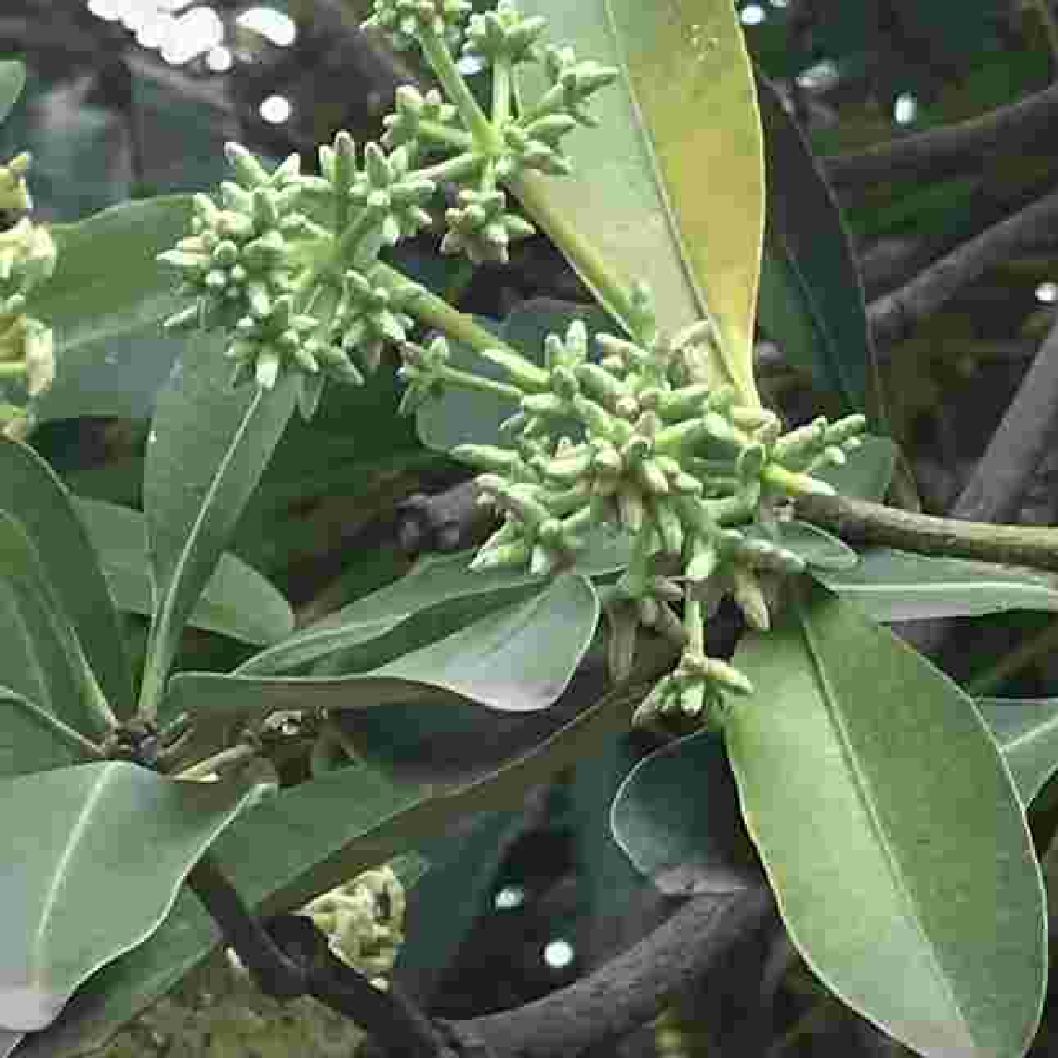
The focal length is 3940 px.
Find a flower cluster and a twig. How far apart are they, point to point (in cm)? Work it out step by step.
Flower cluster: pixel (380, 195), depth ≈ 65.6 cm
Twig: pixel (988, 541), depth ≈ 67.4 cm
Gap in the image plane ≈ 11.9 cm
Depth gap = 67.4 - 65.6 = 1.8 cm
Straight-line distance = √(gap in the image plane² + depth gap²) = √(11.9² + 1.8²) = 12.0 cm
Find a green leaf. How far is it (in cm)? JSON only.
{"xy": [654, 130], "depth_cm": 74.8}
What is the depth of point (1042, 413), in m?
0.89
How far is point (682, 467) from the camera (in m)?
0.64
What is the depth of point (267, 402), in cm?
75.0
